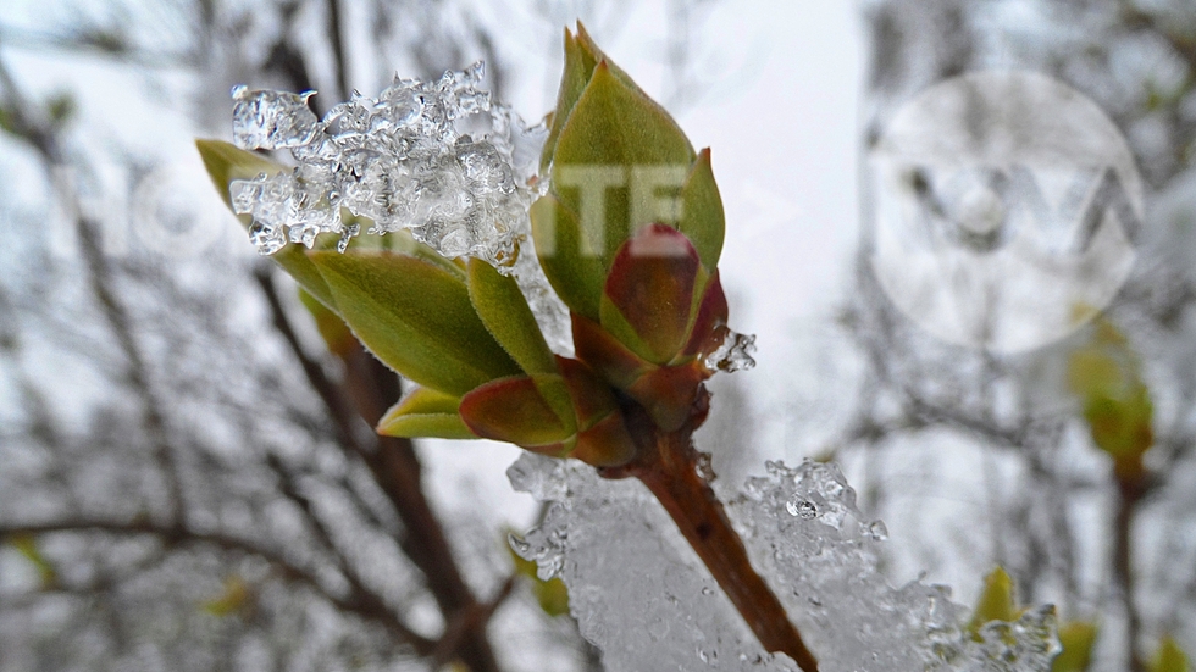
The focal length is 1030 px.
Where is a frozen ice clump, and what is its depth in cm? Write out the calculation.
Position in the image: (393, 167)
Endpoints: (237, 143), (535, 172)
Apparent size = √((535 − 237)² + (172 − 143)²) = 299 px
Actual size ≈ 1.4 cm
Depth = focal length × actual size ÷ apparent size = 1030 × 1.4 ÷ 299 = 4.8 cm
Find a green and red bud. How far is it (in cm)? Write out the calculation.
Position in the image: (586, 253)
Endpoints: (330, 344), (721, 231)
Apparent size = √((721 − 330)² + (344 − 231)²) = 407 px
Actual size ≈ 2.1 cm
Depth = focal length × actual size ÷ apparent size = 1030 × 2.1 ÷ 407 = 5.3 cm
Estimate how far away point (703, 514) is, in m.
0.054
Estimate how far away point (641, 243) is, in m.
0.050
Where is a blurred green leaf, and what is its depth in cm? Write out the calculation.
Position in the image: (1113, 398)
Endpoints: (1096, 321), (1135, 478)
Apparent size = √((1135 − 1096)² + (478 − 321)²) = 162 px
Actual size ≈ 1.9 cm
Depth = focal length × actual size ÷ apparent size = 1030 × 1.9 ÷ 162 = 12.1 cm
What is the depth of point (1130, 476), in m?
0.125
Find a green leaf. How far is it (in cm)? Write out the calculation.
Position in the image: (414, 318)
Endpoints: (309, 253), (502, 377)
Apparent size = √((502 − 309)² + (377 − 253)²) = 229 px
Actual size ≈ 1.2 cm
Depth = focal length × actual size ÷ apparent size = 1030 × 1.2 ÷ 229 = 5.4 cm
